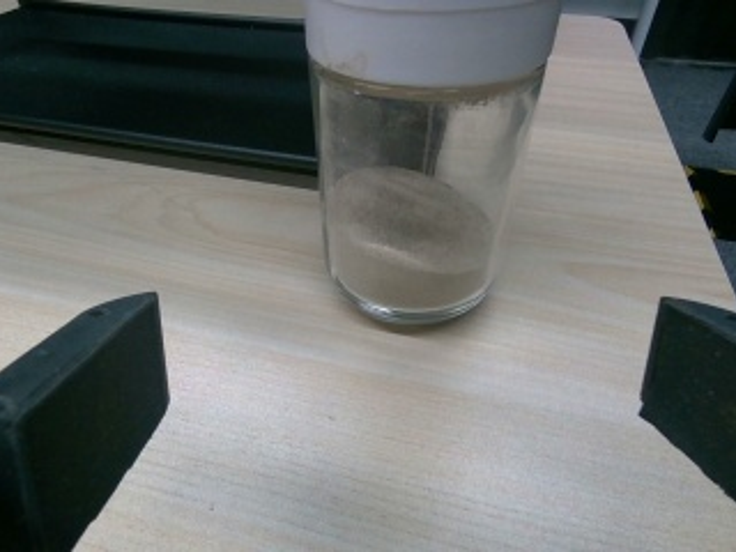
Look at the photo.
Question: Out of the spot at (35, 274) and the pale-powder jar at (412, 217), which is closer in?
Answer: The pale-powder jar at (412, 217).

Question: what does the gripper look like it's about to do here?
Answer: It looks like it's lining up to grasp the jar of powder between its open jaws.

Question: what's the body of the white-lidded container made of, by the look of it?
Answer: clear glass

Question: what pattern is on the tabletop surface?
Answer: It has a pale wood-grain pattern with soft streaks.

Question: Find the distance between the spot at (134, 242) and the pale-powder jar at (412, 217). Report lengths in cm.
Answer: ~13.9 cm.

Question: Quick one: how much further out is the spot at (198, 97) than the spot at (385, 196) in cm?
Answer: ~15.6 cm.

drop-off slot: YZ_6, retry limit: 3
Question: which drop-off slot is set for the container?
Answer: YZ_6

